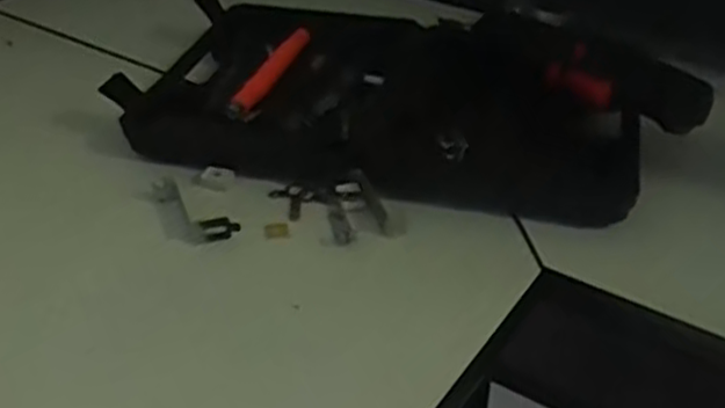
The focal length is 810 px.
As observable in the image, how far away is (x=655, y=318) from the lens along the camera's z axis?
0.431 m

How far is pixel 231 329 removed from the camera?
41.9cm

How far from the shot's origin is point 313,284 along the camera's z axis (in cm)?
45.1

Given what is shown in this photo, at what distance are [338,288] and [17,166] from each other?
267 millimetres

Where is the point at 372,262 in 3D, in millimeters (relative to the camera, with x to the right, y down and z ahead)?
(6, 34, 466)

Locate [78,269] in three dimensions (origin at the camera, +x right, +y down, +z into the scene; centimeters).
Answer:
(-16.5, 3.8, 46.9)

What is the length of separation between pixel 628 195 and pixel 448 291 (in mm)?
127

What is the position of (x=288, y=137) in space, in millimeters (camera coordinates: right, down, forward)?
(-52, -47, 567)

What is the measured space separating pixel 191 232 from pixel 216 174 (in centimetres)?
6.1

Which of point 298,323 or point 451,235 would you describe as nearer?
point 298,323

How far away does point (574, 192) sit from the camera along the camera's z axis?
0.511 meters

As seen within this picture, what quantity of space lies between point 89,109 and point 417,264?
306 millimetres

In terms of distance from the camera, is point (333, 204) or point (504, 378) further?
point (504, 378)

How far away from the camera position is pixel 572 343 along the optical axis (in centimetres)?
50.1

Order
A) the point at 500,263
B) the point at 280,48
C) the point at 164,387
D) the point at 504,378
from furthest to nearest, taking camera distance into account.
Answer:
the point at 280,48
the point at 504,378
the point at 500,263
the point at 164,387

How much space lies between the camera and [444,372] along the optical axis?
1.327 ft

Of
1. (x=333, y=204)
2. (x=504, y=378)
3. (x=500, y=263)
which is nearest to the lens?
(x=500, y=263)

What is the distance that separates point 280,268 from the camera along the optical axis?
46.3 cm

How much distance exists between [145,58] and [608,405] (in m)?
0.443

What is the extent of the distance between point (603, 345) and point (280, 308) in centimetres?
19.5

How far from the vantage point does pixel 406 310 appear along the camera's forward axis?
1.435 ft

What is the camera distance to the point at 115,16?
27.13 inches

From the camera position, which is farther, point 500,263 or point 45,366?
point 500,263
